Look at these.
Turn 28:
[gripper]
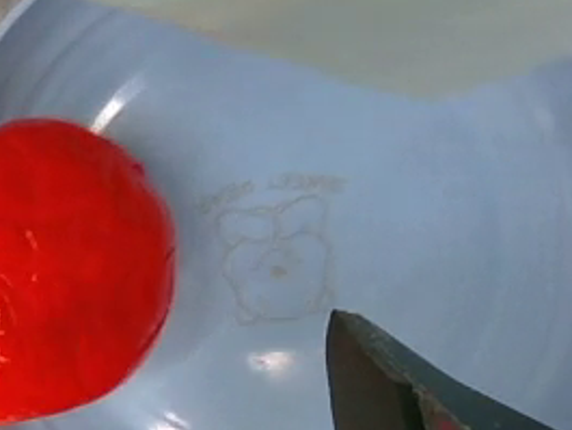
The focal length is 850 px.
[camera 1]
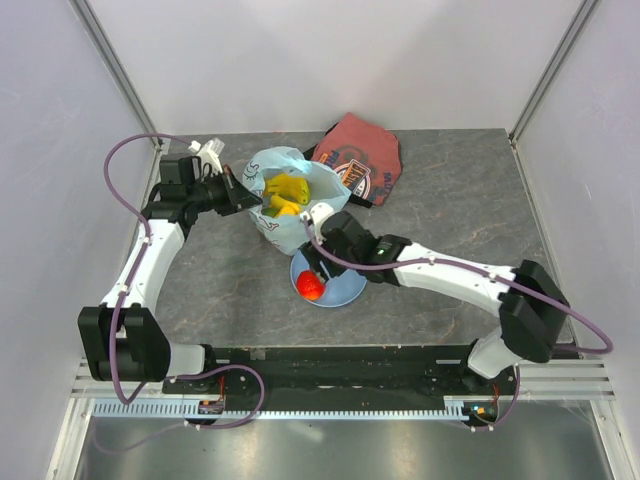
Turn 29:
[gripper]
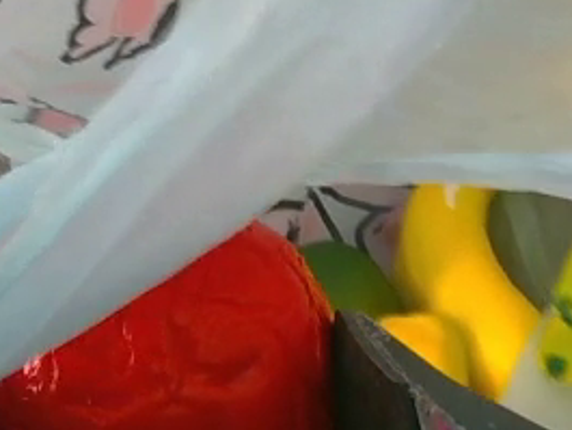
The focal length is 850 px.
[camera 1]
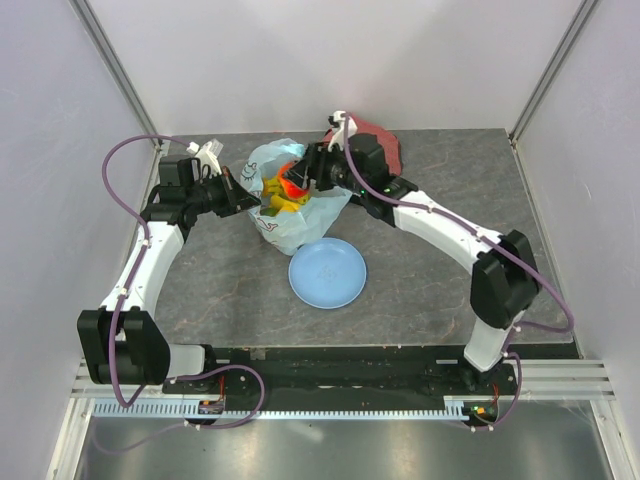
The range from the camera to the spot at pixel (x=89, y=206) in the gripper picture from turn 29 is 9.1 centimetres.
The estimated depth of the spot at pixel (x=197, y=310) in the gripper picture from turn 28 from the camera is 25.5 centimetres.
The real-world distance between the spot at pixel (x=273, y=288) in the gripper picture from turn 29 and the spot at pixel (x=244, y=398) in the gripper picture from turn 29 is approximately 1.9 centimetres.
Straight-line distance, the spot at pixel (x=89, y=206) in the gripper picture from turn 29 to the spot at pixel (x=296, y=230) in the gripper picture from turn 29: 30.8 centimetres.
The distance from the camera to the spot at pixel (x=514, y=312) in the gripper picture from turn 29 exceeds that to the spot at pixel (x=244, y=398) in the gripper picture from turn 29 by 19.5 centimetres.
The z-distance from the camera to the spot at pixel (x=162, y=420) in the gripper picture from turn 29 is 11.8 centimetres.
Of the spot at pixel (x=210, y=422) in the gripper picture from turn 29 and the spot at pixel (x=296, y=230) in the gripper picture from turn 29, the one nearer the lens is the spot at pixel (x=210, y=422) in the gripper picture from turn 29.
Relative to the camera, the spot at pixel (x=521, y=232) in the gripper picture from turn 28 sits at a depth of 25.7 centimetres.
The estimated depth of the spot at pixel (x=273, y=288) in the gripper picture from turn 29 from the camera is 13.4 centimetres.
